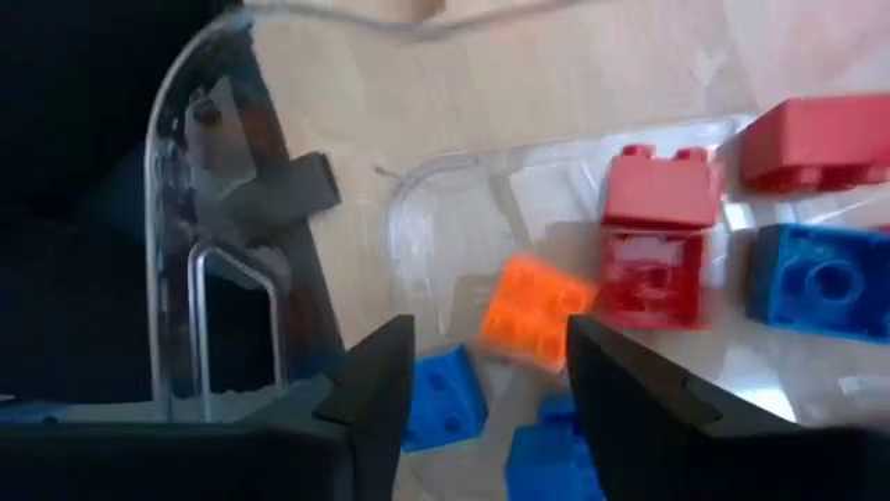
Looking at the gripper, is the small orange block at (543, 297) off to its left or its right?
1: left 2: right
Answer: 2
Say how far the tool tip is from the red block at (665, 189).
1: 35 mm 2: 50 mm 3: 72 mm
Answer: 3
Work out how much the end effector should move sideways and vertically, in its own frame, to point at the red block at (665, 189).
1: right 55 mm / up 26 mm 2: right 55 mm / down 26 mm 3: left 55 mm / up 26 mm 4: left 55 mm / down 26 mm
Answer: 1
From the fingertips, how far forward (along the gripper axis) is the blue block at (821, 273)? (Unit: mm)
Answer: 30 mm
